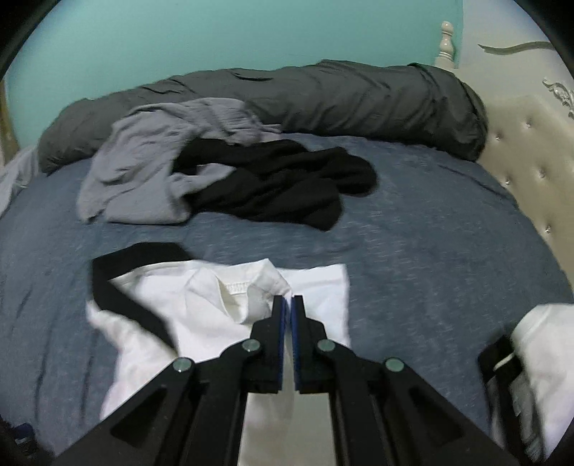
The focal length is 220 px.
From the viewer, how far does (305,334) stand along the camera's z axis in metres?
0.084

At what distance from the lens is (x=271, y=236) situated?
0.963 feet

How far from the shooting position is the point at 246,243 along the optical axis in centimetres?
28.3

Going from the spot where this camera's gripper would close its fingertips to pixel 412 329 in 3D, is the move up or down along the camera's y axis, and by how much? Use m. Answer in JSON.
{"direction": "down", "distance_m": 0.055}

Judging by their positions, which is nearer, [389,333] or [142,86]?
[389,333]

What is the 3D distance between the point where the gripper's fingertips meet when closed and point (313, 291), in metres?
0.105

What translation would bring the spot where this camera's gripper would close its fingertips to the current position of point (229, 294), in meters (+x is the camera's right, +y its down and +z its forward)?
(-0.036, -0.007, 0.002)

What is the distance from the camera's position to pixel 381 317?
0.215 metres

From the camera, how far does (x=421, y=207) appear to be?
0.349 m

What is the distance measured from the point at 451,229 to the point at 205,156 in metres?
0.464

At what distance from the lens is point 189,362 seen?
2.47 inches

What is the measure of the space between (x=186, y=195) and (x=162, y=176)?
76 mm

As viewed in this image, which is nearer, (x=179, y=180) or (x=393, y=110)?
(x=179, y=180)

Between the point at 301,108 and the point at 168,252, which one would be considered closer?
the point at 168,252

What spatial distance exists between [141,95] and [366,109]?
71.9 cm

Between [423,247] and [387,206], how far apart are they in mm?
101

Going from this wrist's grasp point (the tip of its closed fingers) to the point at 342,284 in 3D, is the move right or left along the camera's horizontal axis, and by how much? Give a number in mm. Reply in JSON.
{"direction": "right", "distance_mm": 61}

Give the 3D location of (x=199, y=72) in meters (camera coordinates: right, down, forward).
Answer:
(-0.300, -0.601, 0.542)

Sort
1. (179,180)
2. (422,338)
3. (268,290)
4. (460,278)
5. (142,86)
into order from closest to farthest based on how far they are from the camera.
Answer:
(268,290) < (422,338) < (460,278) < (179,180) < (142,86)

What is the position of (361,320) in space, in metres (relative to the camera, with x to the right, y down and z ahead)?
(0.078, 0.077, 0.214)

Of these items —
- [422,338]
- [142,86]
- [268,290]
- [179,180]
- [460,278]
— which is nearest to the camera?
[268,290]

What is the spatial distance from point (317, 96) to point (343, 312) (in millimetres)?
517

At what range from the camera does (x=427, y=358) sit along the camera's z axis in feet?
0.578

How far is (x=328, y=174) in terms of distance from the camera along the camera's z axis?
350mm

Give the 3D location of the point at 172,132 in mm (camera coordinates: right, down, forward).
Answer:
(-232, -232, 361)

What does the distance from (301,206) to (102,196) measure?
413 mm

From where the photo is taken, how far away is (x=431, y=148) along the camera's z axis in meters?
0.514
